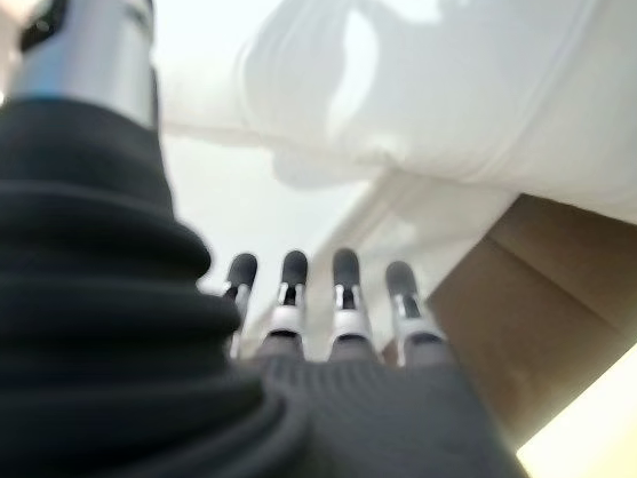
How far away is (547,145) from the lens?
0.781 ft

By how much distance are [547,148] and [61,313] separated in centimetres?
28.1

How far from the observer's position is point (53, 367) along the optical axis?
1.67 inches

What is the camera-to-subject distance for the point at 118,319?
47mm

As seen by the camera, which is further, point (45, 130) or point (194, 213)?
point (194, 213)

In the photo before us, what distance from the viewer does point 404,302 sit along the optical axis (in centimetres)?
13.8

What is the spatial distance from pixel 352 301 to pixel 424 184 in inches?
9.61

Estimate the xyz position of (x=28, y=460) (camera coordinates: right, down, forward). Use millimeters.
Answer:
(-35, 27, 39)

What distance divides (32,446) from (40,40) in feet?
0.219

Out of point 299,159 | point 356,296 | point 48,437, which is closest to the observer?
point 48,437

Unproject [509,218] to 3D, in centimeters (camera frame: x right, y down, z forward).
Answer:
(21.0, -2.2, 38.9)

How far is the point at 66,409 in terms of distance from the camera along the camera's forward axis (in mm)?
41

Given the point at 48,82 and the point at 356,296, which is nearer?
the point at 48,82

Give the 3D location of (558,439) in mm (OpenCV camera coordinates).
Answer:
(291, 244, 427)

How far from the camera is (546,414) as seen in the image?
0.332m

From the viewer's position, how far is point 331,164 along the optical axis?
348 mm

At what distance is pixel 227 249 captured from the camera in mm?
390

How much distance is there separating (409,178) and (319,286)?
141mm

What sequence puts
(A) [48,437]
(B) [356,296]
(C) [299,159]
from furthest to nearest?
(C) [299,159] → (B) [356,296] → (A) [48,437]

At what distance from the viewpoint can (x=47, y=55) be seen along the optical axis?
58mm

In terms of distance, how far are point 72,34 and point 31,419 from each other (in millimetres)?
63

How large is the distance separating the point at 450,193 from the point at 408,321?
26.4cm
